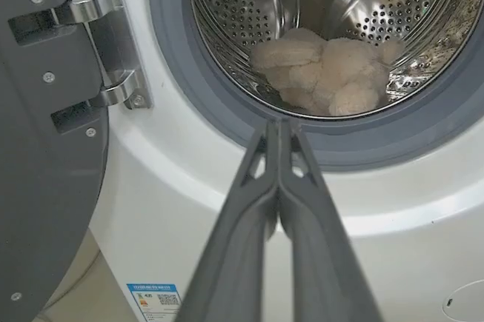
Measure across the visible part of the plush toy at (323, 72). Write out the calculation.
Physical span ≈ 20.7 cm
Opposite edges: (251, 64), (387, 80)
Span in pixels = sqrt((387 - 251)^2 + (80 - 64)^2) = 137 px
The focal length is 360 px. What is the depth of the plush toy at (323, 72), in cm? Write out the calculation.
Depth = focal length * physical span / span in pixels = 360 * 20.7 / 137 = 54.4 cm
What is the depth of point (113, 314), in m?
0.594
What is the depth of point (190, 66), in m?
0.340
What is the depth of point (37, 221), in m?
0.292
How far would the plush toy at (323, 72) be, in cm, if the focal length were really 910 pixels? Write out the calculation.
Depth = focal length * physical span / span in pixels = 910 * 20.7 / 137 = 137.5 cm
